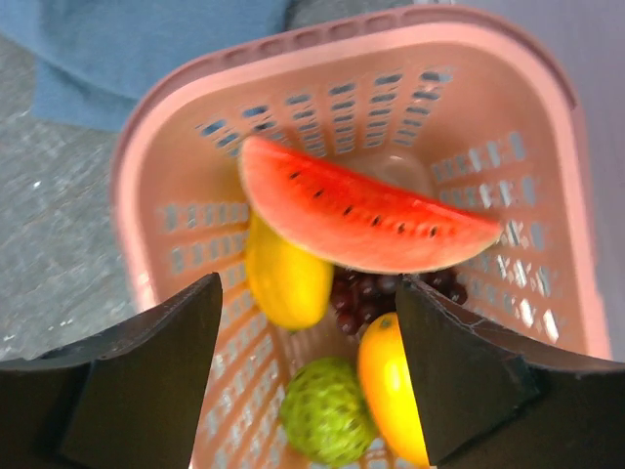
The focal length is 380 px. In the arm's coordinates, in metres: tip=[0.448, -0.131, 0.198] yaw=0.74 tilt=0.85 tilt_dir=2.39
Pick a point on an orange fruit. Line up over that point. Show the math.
Orange fruit: pixel (390, 386)
Where the gripper would land: (321, 255)
Error right in the picture: about 0.043 m
Error up in the picture: about -0.080 m
Picture right, in the arm's axes = (cos(yaw), sin(yaw)) = (cos(0.74), sin(0.74)) = (0.738, 0.674)
Picture up, in the arm's axes = (-sin(yaw), cos(yaw)) = (-0.674, 0.738)
Move = error right * picture right + error up * picture up = 0.043 * (0.738, 0.674) + (-0.080) * (-0.674, 0.738) = (0.086, -0.030) m
Target = tip + move = (0.448, -0.131) + (0.086, -0.030) = (0.534, -0.161) m
Length of the move = sqrt(0.086^2 + (-0.030)^2) = 0.091 m
Lined up already (within 0.02 m)? 0.091 >= 0.02, so no
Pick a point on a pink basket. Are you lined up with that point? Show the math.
Pink basket: pixel (322, 68)
Where the gripper would land: (321, 255)
Error right in the picture: about 0.005 m
Error up in the picture: about 0.087 m
Picture right, in the arm's axes = (cos(yaw), sin(yaw)) = (cos(0.74), sin(0.74)) = (0.738, 0.674)
Picture up, in the arm's axes = (-sin(yaw), cos(yaw)) = (-0.674, 0.738)
Move = error right * picture right + error up * picture up = 0.005 * (0.738, 0.674) + 0.087 * (-0.674, 0.738) = (-0.055, 0.068) m
Target = tip + move = (0.448, -0.131) + (-0.055, 0.068) = (0.393, -0.063) m
Length of the move = sqrt((-0.055)^2 + 0.068^2) = 0.087 m
Lined up (within 0.02 m)? 0.087 >= 0.02, so no
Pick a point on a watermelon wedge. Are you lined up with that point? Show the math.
Watermelon wedge: pixel (361, 216)
Where the gripper would land: (321, 255)
Error right in the picture: about 0.024 m
Error up in the picture: about 0.025 m
Picture right, in the arm's axes = (cos(yaw), sin(yaw)) = (cos(0.74), sin(0.74)) = (0.738, 0.674)
Picture up, in the arm's axes = (-sin(yaw), cos(yaw)) = (-0.674, 0.738)
Move = error right * picture right + error up * picture up = 0.024 * (0.738, 0.674) + 0.025 * (-0.674, 0.738) = (0.001, 0.035) m
Target = tip + move = (0.448, -0.131) + (0.001, 0.035) = (0.449, -0.096) m
Length of the move = sqrt(0.001^2 + 0.035^2) = 0.035 m
Lined up (within 0.02 m)? 0.035 >= 0.02, so no
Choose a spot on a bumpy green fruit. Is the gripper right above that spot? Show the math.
Bumpy green fruit: pixel (324, 411)
Where the gripper would land: (321, 255)
Error right in the picture: about 0.001 m
Error up in the picture: about -0.108 m
Picture right, in the arm's axes = (cos(yaw), sin(yaw)) = (cos(0.74), sin(0.74)) = (0.738, 0.674)
Picture up, in the arm's axes = (-sin(yaw), cos(yaw)) = (-0.674, 0.738)
Move = error right * picture right + error up * picture up = 0.001 * (0.738, 0.674) + (-0.108) * (-0.674, 0.738) = (0.074, -0.079) m
Target = tip + move = (0.448, -0.131) + (0.074, -0.079) = (0.522, -0.210) m
Length of the move = sqrt(0.074^2 + (-0.079)^2) = 0.108 m
Lined up (within 0.02 m)? 0.108 >= 0.02, so no
